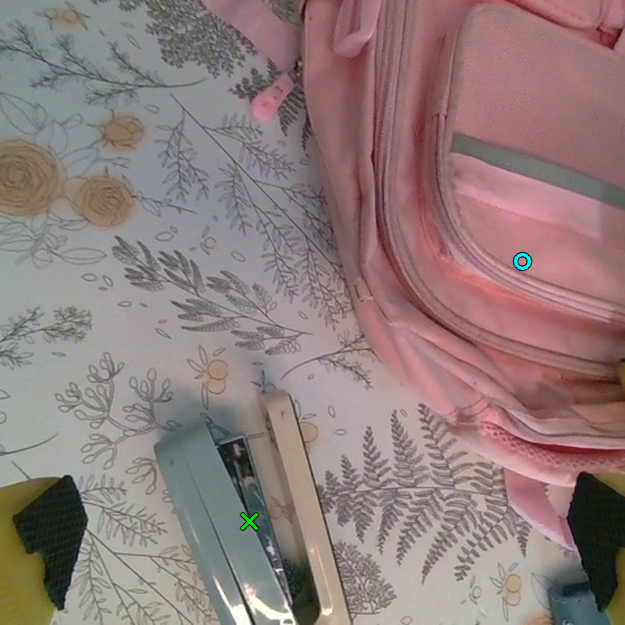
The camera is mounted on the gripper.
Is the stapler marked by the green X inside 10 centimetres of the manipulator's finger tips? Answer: No
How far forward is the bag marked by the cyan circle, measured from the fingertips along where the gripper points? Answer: 16.5 centimetres
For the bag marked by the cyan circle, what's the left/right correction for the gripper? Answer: 9.8 centimetres to the right
